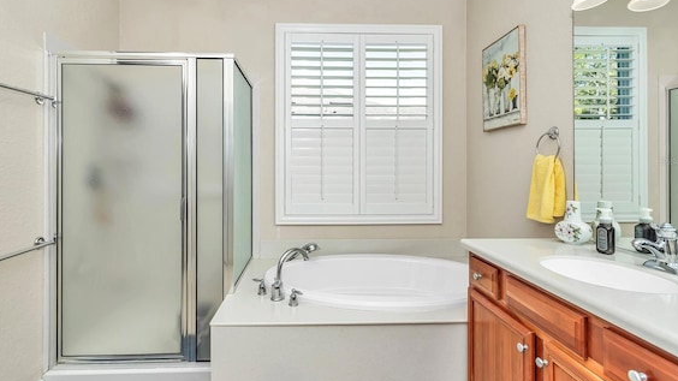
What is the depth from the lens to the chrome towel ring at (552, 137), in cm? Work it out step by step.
Opposite edges: (555, 126), (555, 156)
Physical span across the view ~ 14.8 cm
Apparent span = 156 - 126 = 30 px
Focal length ~ 340 px
Depth = focal length * physical span / apparent span = 340 * 14.8 / 30 = 167.7 cm
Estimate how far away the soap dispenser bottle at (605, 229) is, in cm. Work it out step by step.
Opposite edges: (605, 208), (605, 254)
Physical span across the view ~ 16.9 cm
Apparent span = 254 - 208 = 46 px
Depth = focal length * physical span / apparent span = 340 * 16.9 / 46 = 124.9 cm
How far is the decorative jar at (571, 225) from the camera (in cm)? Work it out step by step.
Opposite edges: (573, 200), (573, 244)
Physical span across the view ~ 17.9 cm
Apparent span = 244 - 200 = 44 px
Depth = focal length * physical span / apparent span = 340 * 17.9 / 44 = 138.3 cm
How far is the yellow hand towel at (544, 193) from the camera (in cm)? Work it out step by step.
Opposite edges: (553, 155), (544, 223)
Physical span across the view ~ 31.2 cm
Apparent span = sqrt((553 - 544)**2 + (223 - 155)**2) = 69 px
Depth = focal length * physical span / apparent span = 340 * 31.2 / 69 = 153.7 cm
